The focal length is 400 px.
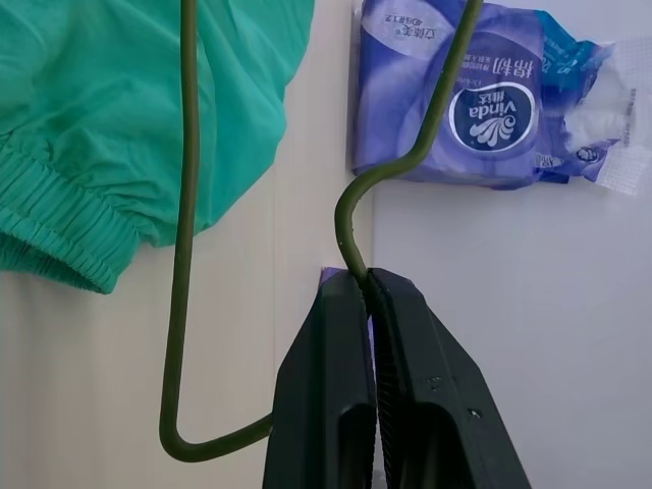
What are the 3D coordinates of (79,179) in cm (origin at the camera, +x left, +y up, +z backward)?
(8.1, 2.2, -13.5)

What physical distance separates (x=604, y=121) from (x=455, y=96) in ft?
0.824

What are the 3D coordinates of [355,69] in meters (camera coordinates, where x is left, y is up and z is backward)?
(-0.047, 0.245, -0.565)

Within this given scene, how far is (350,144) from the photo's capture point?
21.96 inches

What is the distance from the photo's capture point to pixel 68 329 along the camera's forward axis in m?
0.162

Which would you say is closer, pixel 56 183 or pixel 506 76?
pixel 56 183

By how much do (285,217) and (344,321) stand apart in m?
0.311

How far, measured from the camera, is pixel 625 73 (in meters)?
0.598

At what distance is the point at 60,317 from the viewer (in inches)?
6.19

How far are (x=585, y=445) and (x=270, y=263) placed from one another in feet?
2.137

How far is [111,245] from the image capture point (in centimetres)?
15.7

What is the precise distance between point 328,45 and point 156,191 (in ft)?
1.257

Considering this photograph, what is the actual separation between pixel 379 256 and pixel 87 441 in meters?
0.590

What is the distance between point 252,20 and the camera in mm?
264

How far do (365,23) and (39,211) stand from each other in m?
0.521

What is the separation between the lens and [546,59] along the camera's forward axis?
0.590 metres

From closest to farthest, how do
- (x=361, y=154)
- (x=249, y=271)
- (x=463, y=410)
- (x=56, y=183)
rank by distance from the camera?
(x=463, y=410) → (x=56, y=183) → (x=249, y=271) → (x=361, y=154)

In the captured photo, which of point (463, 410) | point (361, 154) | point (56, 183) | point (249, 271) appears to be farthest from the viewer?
point (361, 154)

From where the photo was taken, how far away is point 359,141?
0.537 metres

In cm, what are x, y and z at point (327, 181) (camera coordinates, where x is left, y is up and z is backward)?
(-0.8, 7.6, -49.3)

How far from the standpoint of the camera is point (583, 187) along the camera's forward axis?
621 mm

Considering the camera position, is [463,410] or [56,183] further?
[56,183]
